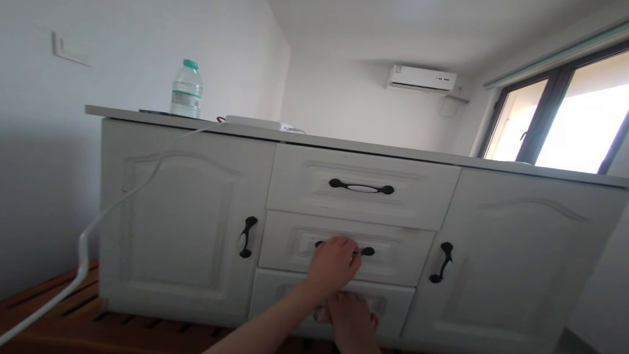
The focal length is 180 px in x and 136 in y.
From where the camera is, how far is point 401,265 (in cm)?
42.5

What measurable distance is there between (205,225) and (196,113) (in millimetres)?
425

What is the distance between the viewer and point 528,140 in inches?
55.44

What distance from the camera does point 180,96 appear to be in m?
0.541

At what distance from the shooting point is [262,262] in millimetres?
491

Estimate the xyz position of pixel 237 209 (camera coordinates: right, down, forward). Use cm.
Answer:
(-17.5, 9.8, 46.4)

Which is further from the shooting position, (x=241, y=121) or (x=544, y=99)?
(x=544, y=99)

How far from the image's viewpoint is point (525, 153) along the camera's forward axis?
4.689ft

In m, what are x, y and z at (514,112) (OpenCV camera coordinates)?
(2.421, -1.045, 1.718)

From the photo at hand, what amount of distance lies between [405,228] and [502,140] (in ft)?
9.050

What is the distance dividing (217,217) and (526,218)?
0.717 meters

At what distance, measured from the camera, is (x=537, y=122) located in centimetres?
131.2

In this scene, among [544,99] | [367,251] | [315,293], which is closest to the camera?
[315,293]

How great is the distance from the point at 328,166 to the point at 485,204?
0.373m

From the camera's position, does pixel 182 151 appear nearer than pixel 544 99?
Yes

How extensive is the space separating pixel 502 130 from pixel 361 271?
2.967 m

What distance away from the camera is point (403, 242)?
1.329 feet

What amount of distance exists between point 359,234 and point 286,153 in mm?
296

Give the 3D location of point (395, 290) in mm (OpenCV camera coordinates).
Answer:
(202, 368, 439)

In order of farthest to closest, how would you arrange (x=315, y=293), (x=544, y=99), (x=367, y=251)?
(x=544, y=99) > (x=367, y=251) > (x=315, y=293)

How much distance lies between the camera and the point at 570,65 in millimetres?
1031

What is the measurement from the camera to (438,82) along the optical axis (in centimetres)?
195.9
